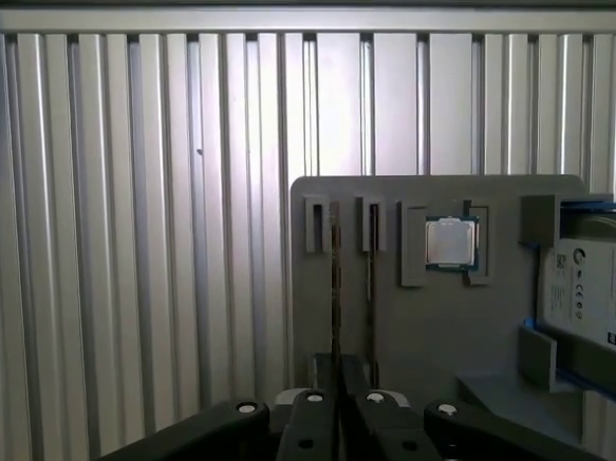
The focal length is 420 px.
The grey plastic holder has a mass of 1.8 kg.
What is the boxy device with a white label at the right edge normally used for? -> Storing computer data
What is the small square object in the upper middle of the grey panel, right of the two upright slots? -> A computer processor
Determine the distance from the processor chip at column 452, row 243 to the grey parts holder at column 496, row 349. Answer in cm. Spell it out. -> Nine centimetres
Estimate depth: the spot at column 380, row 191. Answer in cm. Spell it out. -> Twenty-eight centimetres
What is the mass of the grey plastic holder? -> 1.8 kg
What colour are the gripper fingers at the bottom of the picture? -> Black
